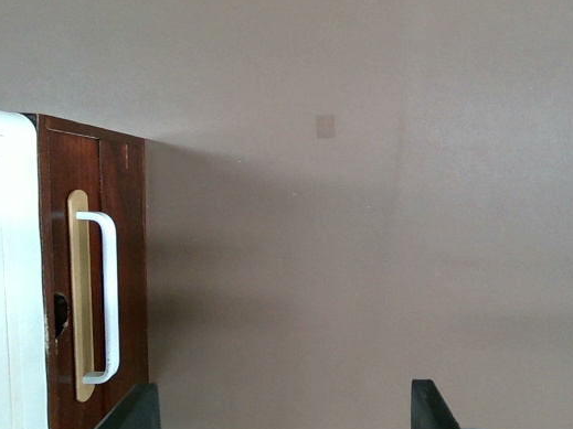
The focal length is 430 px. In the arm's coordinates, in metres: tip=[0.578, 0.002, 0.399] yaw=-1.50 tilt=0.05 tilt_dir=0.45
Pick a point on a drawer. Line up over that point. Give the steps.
Drawer: pixel (124, 181)
Where the gripper would land: (309, 235)
Error right in the image ≈ -0.212 m
Error up in the image ≈ 0.071 m
Image right, in the arm's axes = (cos(yaw), sin(yaw)) = (cos(-1.50), sin(-1.50)) = (0.071, -0.997)
Image up, in the arm's axes = (-sin(yaw), cos(yaw)) = (0.997, 0.071)
Move = error right × image right + error up × image up = -0.212 × (0.071, -0.997) + 0.071 × (0.997, 0.071) = (0.056, 0.216) m
Goal = tip + move = (0.578, 0.002) + (0.056, 0.216) = (0.634, 0.218) m
Length of the move = √(0.056² + 0.216²) = 0.223 m
Lined up before moving (within 0.02 m)? 0.223 ≥ 0.02, so no
